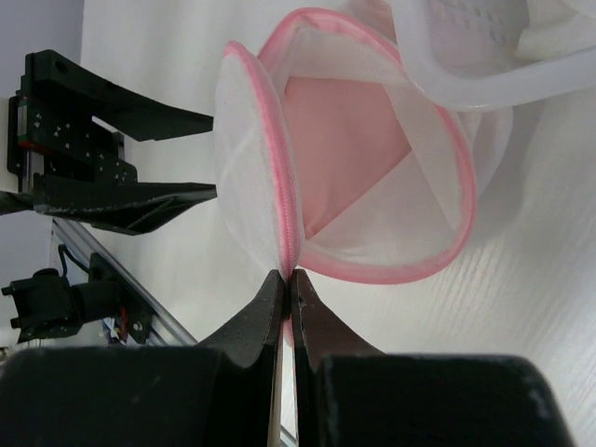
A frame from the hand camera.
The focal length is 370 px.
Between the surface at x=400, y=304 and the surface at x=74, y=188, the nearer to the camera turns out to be the surface at x=74, y=188.
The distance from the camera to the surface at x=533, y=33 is 20.5 centimeters.
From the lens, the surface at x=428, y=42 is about 16.1 centimeters away.
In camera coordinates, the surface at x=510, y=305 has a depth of 24.2 centimeters.
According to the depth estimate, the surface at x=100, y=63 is 57.0 centimeters from the camera.
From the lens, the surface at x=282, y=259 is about 13.0 centimeters away.
